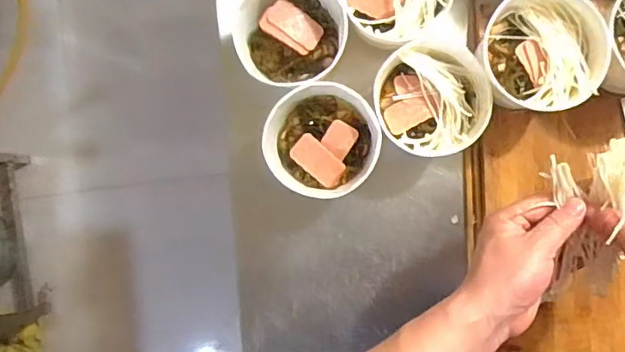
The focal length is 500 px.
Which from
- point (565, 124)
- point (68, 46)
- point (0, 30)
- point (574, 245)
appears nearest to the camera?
point (574, 245)

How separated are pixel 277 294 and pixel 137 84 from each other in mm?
1220

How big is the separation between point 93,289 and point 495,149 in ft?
4.128

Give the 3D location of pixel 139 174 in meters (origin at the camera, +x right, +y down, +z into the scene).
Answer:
(-0.547, -0.004, 1.590)

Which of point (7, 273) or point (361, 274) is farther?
point (7, 273)

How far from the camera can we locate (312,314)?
1.972ft

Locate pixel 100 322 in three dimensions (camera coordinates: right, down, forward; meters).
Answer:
(-0.607, 0.418, 1.437)

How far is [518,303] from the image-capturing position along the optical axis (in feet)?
1.330

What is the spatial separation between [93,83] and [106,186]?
1.039 feet

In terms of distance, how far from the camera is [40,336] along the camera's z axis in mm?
1410

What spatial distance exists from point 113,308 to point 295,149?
3.782 ft

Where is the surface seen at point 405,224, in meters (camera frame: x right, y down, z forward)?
(0.111, 0.058, 0.600)

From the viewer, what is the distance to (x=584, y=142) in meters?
0.565

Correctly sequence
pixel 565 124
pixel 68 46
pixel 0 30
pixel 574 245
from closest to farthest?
pixel 574 245, pixel 565 124, pixel 0 30, pixel 68 46

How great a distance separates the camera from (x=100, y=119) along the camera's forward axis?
1.536 meters

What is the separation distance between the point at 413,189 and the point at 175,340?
1210 millimetres

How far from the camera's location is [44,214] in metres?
1.422

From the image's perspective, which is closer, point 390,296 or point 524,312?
point 524,312

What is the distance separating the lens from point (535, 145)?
1.868 feet

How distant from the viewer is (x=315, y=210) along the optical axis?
59.8 cm

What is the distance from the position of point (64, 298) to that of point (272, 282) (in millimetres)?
1066

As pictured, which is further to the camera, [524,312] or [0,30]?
[0,30]

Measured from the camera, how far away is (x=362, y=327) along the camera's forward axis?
1.964ft
